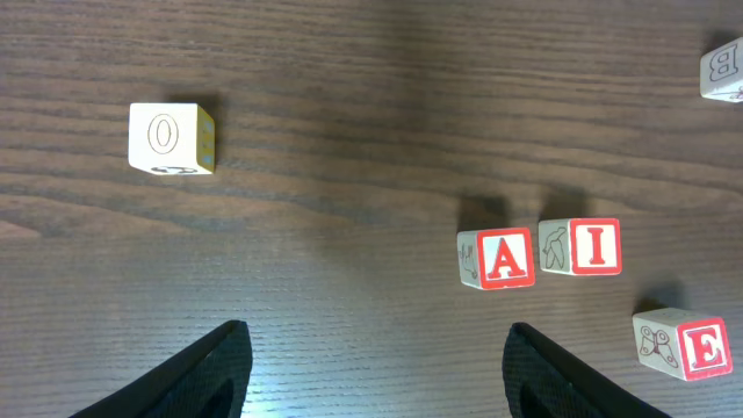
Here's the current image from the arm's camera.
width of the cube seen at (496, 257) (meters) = 0.038
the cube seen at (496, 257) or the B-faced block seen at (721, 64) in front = cube
